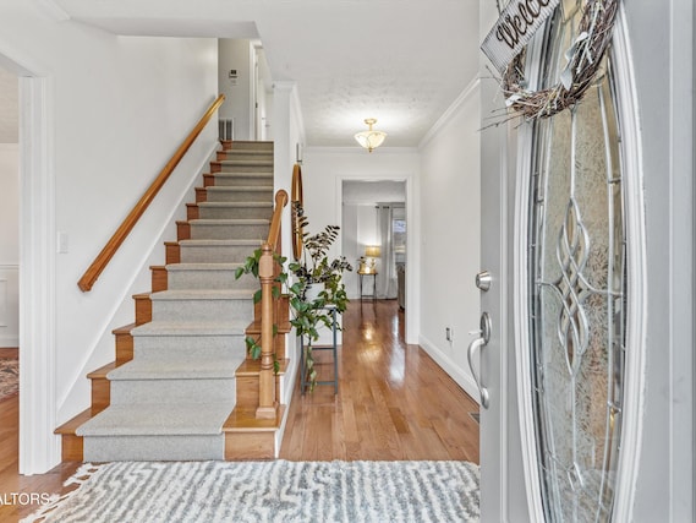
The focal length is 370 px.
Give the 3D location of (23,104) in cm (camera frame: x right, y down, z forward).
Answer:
(-160, -77, 177)

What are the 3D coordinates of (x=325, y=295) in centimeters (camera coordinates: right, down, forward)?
(-18, 27, 292)

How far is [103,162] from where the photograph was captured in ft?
7.44

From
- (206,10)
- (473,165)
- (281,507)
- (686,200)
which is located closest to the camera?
(686,200)

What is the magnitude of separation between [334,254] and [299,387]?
192cm

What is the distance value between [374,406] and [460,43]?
7.87 feet

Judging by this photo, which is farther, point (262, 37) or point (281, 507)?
point (262, 37)

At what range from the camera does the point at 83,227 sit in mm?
2070

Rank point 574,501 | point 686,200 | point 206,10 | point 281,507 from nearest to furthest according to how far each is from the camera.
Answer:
point 686,200 < point 574,501 < point 281,507 < point 206,10

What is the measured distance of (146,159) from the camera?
281 centimetres

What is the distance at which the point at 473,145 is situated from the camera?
2918mm

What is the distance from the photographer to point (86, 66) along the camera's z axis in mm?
2097

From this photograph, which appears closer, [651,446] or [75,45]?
[651,446]

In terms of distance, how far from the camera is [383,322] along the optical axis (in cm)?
602

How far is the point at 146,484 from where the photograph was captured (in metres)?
1.68

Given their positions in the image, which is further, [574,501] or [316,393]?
[316,393]

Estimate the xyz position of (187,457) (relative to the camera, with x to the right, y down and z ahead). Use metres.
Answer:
(-0.82, 1.00, 1.88)

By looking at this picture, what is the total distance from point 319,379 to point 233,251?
4.30 feet

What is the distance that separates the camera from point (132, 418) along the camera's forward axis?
1.93 metres

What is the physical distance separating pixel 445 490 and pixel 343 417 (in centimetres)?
88

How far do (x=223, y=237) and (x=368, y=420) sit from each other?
200cm

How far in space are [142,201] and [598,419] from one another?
2.78 meters

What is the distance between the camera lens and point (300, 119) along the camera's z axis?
3.47 m
